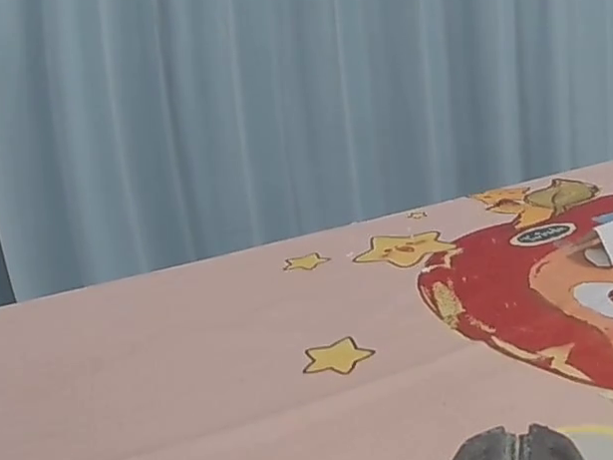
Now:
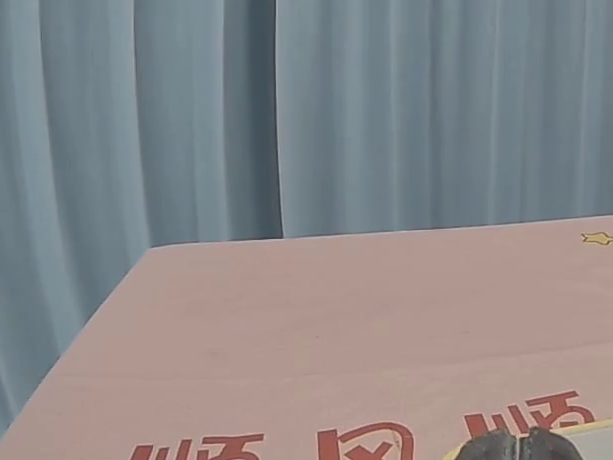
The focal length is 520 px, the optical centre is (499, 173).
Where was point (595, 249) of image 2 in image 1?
[293, 277]
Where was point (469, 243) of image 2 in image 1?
[137, 294]
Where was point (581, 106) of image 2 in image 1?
[343, 106]
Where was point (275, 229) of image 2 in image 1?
[14, 301]
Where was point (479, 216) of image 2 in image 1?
[246, 247]
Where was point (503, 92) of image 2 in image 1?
[250, 102]
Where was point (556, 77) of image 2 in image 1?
[311, 78]
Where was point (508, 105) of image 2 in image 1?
[258, 116]
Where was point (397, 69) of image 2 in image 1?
[119, 92]
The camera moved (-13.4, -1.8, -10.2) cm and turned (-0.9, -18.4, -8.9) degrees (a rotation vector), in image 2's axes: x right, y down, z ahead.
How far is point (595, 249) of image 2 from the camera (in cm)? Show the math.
Same point in image 1: (293, 277)
Lens distortion: too large to triangulate
Estimated depth ≈ 50.4 cm
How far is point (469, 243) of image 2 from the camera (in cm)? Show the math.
Same point in image 1: (137, 294)
Lens distortion: too large to triangulate
Estimated depth ≈ 51.3 cm
